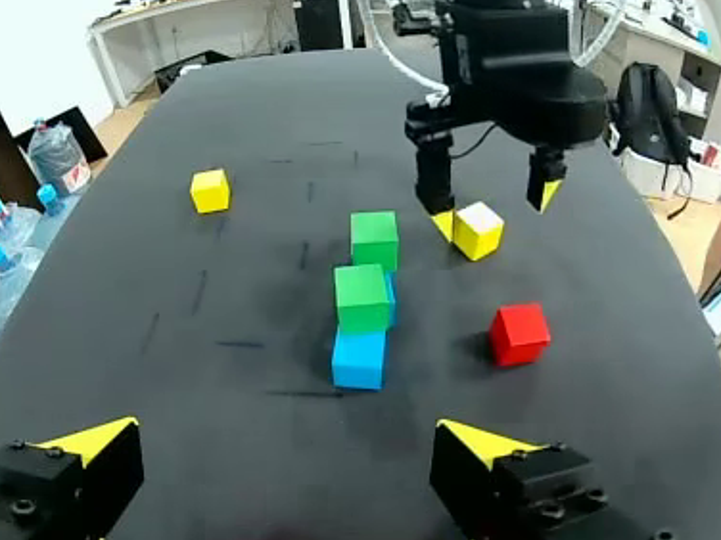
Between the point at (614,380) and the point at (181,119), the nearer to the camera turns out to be the point at (614,380).
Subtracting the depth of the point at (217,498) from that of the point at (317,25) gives 190.0 centimeters.
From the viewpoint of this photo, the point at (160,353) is 27.1 centimeters away.
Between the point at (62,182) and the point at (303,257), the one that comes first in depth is the point at (303,257).
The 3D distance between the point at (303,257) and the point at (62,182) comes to 198.5 centimeters.
